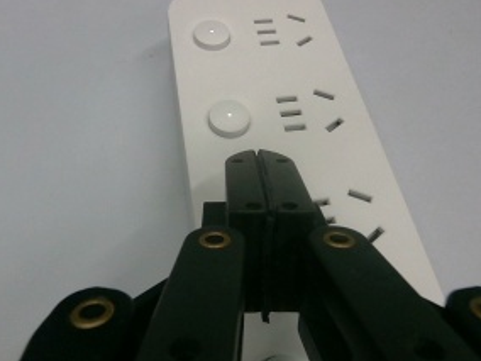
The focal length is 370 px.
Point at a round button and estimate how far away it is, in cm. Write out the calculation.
Pixel: (210, 34)
Edges: (193, 35), (229, 35)
Span in the image = 229 − 193 = 36 px
Real span ≈ 1.4 cm
Depth = focal length × real span / span in the image = 370 × 1.4 / 36 = 14.4 cm
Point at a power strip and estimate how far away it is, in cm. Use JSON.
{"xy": [268, 94], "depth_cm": 13.9}
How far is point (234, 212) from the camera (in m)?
0.081
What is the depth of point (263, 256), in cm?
8.2
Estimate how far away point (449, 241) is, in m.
0.146
